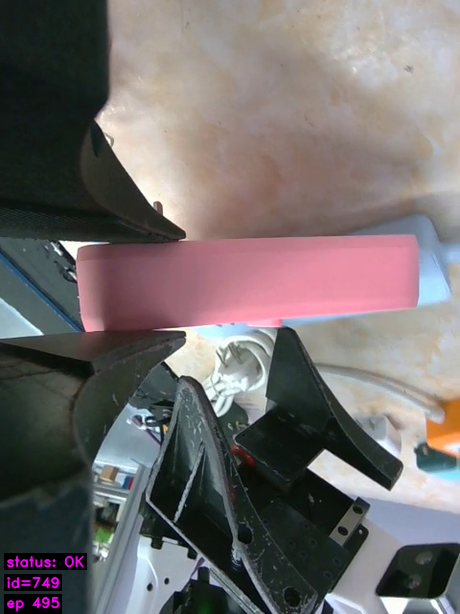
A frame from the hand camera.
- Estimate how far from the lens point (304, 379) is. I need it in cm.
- 28.6 cm
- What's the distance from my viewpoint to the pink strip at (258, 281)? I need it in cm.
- 14.7 cm
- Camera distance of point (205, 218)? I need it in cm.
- 25.1 cm
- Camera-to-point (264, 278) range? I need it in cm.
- 14.8 cm
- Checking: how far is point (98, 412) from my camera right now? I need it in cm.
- 7.5 cm
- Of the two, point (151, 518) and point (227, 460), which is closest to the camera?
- Point (227, 460)
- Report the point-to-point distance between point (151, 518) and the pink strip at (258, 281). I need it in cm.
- 45.9 cm
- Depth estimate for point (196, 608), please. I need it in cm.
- 30.6 cm
